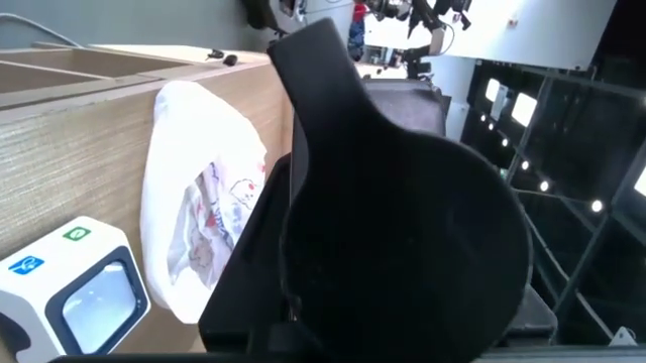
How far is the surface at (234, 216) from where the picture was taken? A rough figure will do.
Roughly 562 mm.
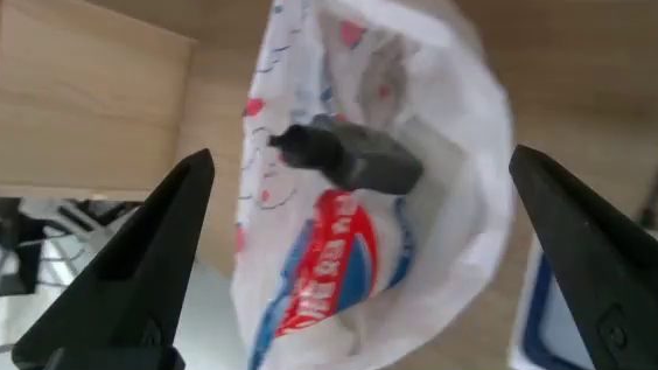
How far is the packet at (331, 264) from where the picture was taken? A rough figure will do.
Roughly 290 mm.
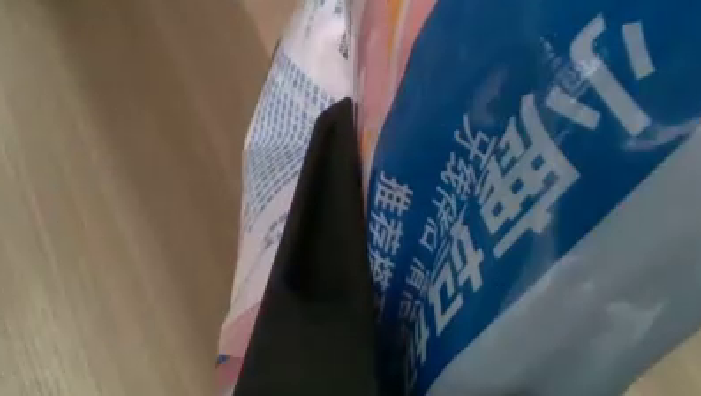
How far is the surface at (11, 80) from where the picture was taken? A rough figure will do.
Roughly 390 mm.
